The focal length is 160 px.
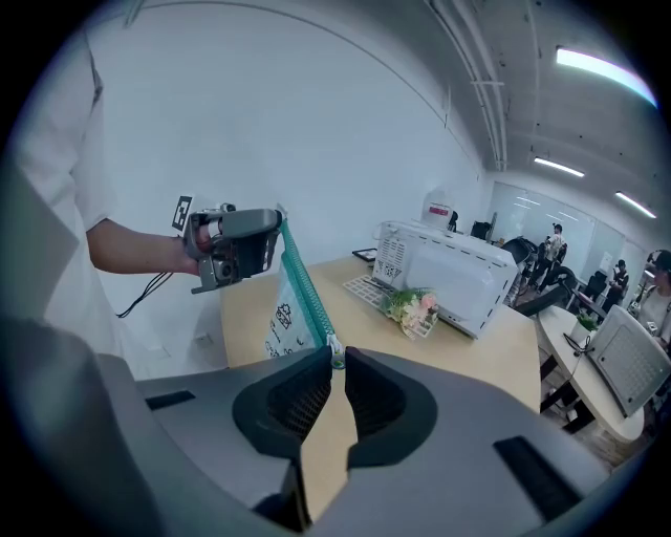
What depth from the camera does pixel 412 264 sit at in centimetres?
48.4

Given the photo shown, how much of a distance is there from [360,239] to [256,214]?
3.401ft

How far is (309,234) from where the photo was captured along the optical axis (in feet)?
2.965

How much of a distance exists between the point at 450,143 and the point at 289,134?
2.089 meters

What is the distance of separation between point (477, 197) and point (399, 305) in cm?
458.7

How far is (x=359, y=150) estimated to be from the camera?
0.850 m

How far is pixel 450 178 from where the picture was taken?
1.738m

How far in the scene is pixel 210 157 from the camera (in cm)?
46.0

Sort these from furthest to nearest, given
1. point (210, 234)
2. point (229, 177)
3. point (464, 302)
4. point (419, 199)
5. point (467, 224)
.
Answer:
point (467, 224)
point (419, 199)
point (229, 177)
point (464, 302)
point (210, 234)

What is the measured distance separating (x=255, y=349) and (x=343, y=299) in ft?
1.077

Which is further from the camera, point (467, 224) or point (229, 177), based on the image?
point (467, 224)

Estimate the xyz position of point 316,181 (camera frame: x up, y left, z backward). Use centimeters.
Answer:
(47.6, 11.8, -79.3)

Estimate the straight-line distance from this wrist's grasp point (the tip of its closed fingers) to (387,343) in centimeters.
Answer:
35.1

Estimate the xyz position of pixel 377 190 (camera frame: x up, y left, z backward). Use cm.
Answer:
(58.1, -29.5, -107.5)

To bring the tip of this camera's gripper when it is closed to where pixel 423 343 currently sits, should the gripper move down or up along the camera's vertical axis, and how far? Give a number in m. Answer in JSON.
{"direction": "down", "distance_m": 0.157}

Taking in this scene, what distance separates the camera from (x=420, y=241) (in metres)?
0.469

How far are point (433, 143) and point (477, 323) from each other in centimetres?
181.7

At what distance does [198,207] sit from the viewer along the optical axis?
0.513m

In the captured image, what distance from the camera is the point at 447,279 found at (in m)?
0.402

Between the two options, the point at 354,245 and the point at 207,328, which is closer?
the point at 207,328

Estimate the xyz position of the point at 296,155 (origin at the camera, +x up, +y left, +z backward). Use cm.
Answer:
(56.1, 20.5, -67.0)

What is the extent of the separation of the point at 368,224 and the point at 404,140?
786 millimetres

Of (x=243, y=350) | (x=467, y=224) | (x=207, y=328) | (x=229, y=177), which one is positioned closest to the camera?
(x=243, y=350)

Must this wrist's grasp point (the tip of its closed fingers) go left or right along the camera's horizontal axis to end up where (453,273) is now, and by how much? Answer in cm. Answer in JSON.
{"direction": "right", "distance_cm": 32.9}

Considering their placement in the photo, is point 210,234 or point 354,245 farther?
point 354,245

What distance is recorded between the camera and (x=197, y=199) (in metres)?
0.500

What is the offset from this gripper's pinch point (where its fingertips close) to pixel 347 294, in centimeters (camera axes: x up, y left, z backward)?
(-4.2, -4.4, -48.9)
